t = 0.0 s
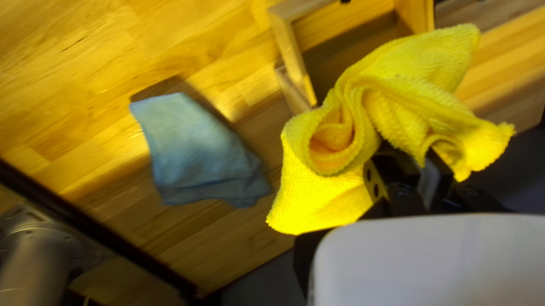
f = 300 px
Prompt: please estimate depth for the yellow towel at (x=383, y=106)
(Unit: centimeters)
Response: 12.7 cm from the camera.

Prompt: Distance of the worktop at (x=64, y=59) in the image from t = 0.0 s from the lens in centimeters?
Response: Close to 37.8 cm.

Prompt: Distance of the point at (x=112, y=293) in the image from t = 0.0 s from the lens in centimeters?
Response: The depth is 62.4 cm.

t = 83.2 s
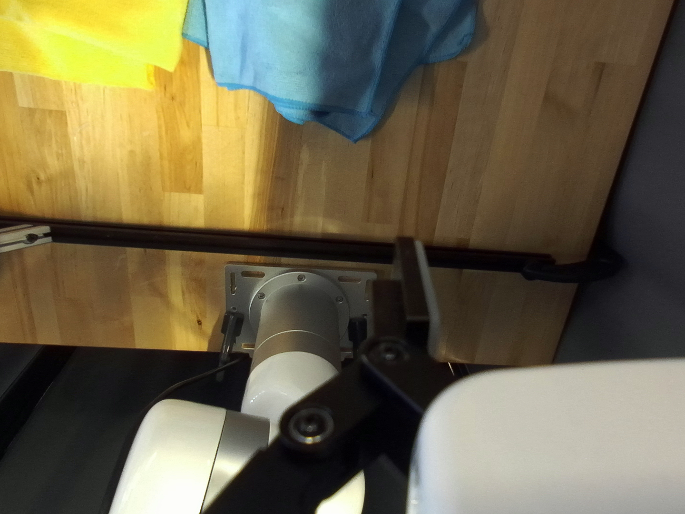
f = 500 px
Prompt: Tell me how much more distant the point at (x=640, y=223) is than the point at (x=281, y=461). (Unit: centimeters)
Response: Estimated 45.3 cm.

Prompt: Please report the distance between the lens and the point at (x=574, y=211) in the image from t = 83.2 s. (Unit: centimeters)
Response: Roughly 60.5 cm.

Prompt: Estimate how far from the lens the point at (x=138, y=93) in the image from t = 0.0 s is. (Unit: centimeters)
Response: That's 42.5 cm.

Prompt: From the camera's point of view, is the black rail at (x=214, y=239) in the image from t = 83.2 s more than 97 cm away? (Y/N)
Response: N.

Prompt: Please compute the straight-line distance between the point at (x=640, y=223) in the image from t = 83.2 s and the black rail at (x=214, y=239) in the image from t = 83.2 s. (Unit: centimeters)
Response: It comes to 47.4 cm.

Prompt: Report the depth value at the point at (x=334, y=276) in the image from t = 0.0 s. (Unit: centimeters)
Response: Around 6.6 cm.

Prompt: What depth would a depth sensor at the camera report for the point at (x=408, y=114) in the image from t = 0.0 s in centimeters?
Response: The depth is 12.4 cm.

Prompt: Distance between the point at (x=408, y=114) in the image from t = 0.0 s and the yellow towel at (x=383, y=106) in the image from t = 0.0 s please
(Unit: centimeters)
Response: Around 1.0 cm, point to point.

